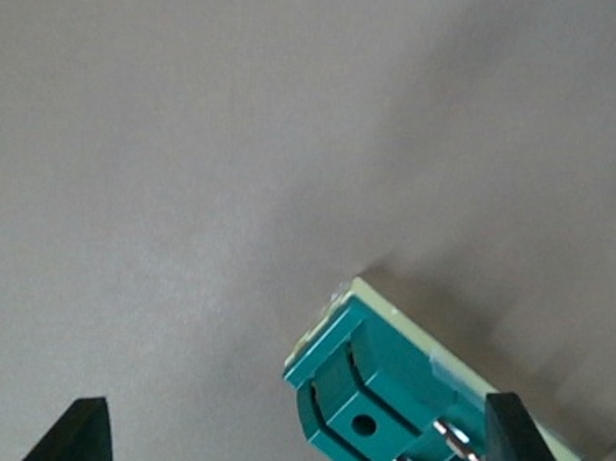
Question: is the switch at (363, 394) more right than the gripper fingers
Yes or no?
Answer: Yes.

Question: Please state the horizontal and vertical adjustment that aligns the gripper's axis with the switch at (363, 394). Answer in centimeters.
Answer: 2 cm to the right / 2 cm down.

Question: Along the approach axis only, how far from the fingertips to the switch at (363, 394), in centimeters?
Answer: 5 cm.

